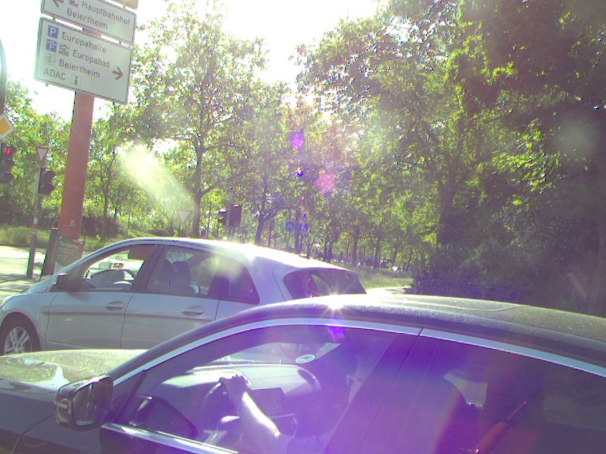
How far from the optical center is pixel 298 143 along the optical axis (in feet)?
117

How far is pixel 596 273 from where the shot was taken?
15.1 meters

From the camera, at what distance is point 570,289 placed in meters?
15.6

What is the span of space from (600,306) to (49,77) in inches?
467

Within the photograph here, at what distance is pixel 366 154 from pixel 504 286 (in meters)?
16.7

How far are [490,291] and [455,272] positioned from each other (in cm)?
237

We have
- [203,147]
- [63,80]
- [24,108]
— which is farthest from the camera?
[24,108]

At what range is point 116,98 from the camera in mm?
13772

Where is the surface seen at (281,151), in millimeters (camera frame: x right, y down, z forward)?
(-1171, -3870, 36088)

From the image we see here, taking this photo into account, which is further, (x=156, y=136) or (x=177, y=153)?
(x=177, y=153)

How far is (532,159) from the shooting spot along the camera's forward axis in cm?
1459

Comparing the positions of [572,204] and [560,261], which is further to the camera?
[560,261]

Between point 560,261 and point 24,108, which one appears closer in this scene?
point 560,261

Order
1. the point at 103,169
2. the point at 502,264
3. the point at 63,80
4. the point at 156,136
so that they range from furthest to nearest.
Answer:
the point at 103,169, the point at 156,136, the point at 502,264, the point at 63,80

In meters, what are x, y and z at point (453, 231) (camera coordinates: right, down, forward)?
(7.43, 0.22, 32.70)

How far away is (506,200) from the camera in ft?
51.2

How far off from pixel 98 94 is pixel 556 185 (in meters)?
9.24

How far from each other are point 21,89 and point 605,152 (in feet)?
121

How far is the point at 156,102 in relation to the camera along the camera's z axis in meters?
34.3

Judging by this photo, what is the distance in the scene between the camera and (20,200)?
72646 millimetres

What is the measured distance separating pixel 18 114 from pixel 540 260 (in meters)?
34.4

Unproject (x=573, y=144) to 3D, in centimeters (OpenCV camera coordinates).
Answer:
(485, -141, 1196)

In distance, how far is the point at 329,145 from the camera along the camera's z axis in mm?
30056
